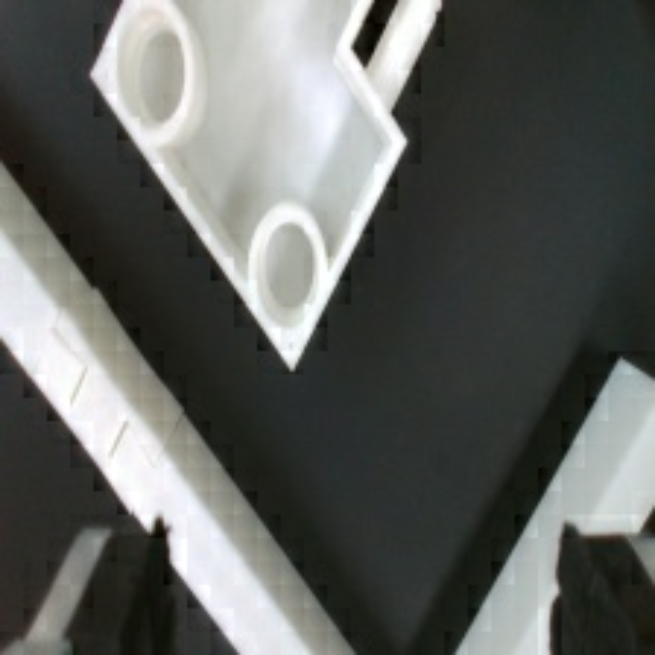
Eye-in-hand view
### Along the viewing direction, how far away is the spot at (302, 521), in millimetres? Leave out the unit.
232

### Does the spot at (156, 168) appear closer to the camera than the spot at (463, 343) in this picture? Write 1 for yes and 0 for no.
1

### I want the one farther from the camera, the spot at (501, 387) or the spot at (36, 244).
spot at (501, 387)

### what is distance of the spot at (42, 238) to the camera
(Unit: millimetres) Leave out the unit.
201

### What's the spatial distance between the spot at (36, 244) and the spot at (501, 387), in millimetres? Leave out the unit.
215

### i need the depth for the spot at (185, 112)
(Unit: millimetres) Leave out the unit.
181

